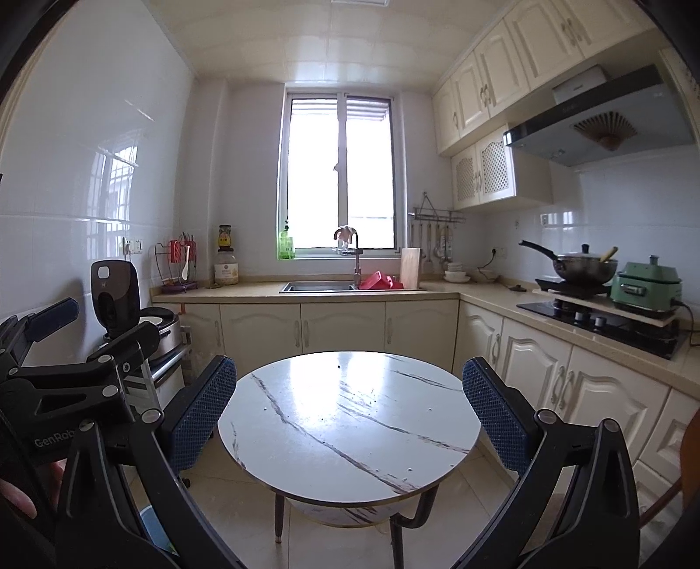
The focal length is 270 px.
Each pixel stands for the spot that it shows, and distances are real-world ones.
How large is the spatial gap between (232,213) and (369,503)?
1.825 meters

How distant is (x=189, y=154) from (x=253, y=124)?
0.524 metres

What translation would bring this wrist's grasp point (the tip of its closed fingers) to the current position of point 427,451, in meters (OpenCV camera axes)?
(0.129, 0.234, 0.241)

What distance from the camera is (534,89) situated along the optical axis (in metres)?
0.737

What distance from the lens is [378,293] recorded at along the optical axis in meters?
1.367

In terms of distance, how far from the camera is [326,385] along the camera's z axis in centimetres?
60.8

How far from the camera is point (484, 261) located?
6.398 ft

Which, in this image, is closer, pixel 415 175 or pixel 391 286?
pixel 391 286

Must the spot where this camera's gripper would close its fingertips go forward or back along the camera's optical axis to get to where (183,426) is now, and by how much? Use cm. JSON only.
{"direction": "back", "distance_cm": 5.6}

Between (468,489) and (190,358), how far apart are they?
149.1 cm

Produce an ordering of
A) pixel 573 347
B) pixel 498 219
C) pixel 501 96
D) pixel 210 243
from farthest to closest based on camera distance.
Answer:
pixel 498 219 > pixel 210 243 > pixel 501 96 > pixel 573 347

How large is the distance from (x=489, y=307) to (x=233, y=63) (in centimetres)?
222.3

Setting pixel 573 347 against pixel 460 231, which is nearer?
pixel 573 347

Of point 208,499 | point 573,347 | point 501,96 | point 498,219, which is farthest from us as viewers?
point 498,219

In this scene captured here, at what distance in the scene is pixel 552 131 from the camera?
704mm

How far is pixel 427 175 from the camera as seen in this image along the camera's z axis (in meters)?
1.856

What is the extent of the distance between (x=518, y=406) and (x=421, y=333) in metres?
1.370

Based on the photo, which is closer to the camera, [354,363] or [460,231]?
[354,363]

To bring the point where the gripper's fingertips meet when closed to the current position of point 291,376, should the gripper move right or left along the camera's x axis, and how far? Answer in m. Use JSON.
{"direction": "left", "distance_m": 0.143}

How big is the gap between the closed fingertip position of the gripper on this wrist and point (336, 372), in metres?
0.591

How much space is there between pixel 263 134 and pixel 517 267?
2021 mm

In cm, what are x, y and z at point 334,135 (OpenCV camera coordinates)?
(-9.7, -115.4, 188.0)

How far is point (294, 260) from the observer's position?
1.806m

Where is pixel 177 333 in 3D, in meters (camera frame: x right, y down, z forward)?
(-0.734, 0.208, 1.001)

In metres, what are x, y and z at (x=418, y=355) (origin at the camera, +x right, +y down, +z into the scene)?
(0.385, 0.379, 1.401)

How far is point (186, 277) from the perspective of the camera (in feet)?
4.506

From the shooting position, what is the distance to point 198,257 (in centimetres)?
155.3
